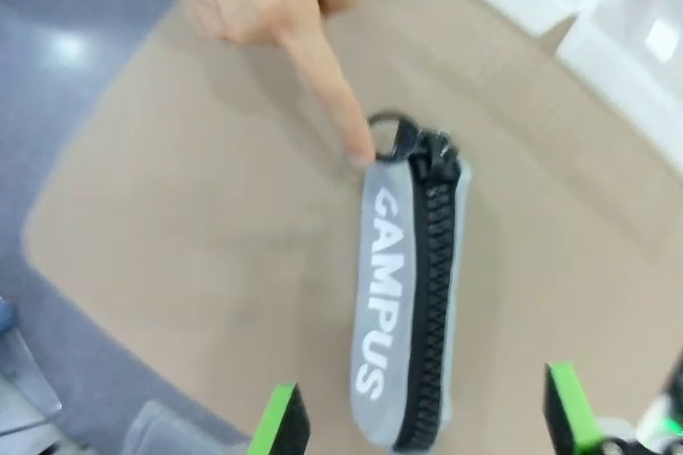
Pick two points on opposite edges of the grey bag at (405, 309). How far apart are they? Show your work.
True span: about 20.6 cm
Opposite edges: (393, 452), (421, 129)
Apparent span = sqrt((421 - 393)^2 + (452 - 129)^2) = 324 px
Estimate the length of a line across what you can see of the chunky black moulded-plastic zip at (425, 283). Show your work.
True span: about 19.9 cm
Opposite edges: (418, 128), (433, 441)
Apparent span = sqrt((433 - 418)^2 + (441 - 128)^2) = 313 px
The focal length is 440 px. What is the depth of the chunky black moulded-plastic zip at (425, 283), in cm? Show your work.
Depth = focal length * true span / apparent span = 440 * 19.9 / 313 = 28.0 cm
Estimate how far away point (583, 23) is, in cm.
28.4
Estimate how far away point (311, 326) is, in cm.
33.3
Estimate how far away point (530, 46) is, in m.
0.351
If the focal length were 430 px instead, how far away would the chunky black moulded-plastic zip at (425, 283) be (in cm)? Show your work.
Depth = focal length * true span / apparent span = 430 * 19.9 / 313 = 27.3 cm
